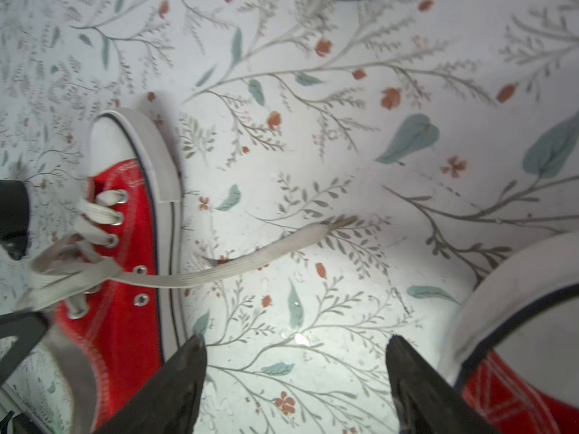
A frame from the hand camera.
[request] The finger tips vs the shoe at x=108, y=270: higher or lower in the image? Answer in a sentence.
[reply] The finger tips are lower in the image.
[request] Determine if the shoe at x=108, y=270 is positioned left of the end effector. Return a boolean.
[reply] True
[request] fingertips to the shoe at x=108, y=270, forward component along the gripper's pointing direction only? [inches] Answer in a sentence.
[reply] To be level with the shoe at x=108, y=270, the gripper must still advance 2.6 inches.
